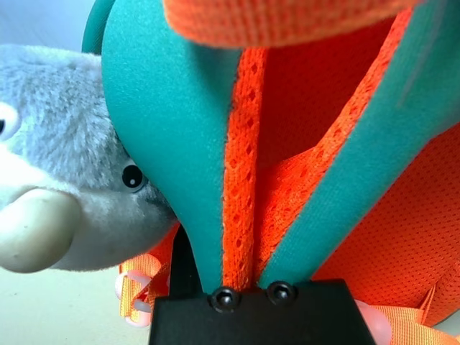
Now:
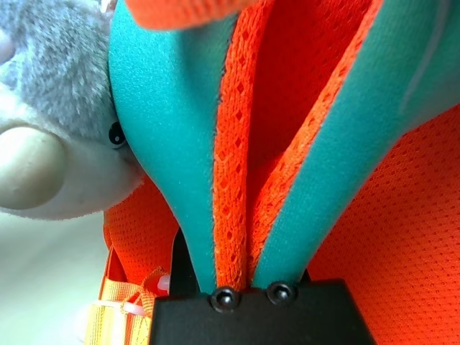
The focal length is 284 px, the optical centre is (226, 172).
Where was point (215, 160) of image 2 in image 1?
moved
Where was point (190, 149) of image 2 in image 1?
moved
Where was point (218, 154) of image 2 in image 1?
moved
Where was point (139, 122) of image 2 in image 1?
moved
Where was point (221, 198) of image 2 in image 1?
moved
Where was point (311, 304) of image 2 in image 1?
on the gripper
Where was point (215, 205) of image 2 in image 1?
moved
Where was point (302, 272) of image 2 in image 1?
on the gripper
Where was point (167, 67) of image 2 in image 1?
moved
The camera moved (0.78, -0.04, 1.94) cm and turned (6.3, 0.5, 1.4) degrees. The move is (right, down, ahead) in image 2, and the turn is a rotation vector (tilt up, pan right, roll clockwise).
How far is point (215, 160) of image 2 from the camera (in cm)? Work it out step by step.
In image 1: it moved, so can't triangulate
Depth by eye ≈ 7.1 cm
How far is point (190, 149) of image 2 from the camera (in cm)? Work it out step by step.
In image 1: it moved, so can't triangulate
Depth by eye ≈ 7.1 cm
